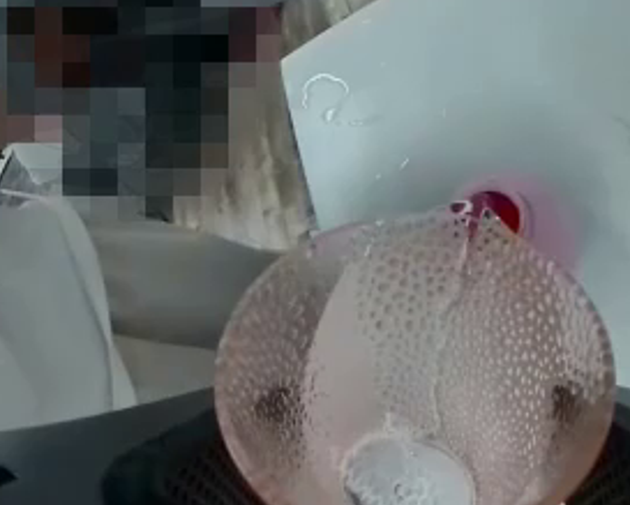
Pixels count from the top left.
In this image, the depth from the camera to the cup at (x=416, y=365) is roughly 8.4 cm.
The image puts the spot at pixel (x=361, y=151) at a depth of 30.2 cm.
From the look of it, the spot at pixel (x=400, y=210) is 27.8 cm from the camera.
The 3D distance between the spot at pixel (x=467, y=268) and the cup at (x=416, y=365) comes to 2.8 cm.
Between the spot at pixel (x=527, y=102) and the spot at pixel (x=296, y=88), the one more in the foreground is the spot at pixel (x=527, y=102).
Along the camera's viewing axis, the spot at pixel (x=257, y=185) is 146.2 cm out.
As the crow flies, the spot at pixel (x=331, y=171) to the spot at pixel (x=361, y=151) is 3.4 cm.
